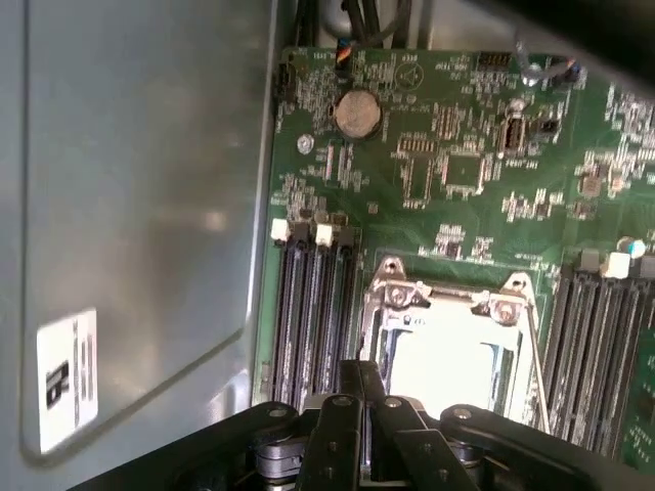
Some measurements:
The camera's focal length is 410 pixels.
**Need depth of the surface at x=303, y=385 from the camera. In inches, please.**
About 7.9 in

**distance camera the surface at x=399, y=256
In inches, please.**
About 7.3 in

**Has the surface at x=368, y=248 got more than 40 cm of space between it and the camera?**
No

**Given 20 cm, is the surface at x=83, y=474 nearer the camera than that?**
Yes

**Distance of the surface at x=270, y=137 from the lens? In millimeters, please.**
About 194 mm

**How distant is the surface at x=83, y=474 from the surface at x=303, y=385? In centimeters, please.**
About 11.1 cm

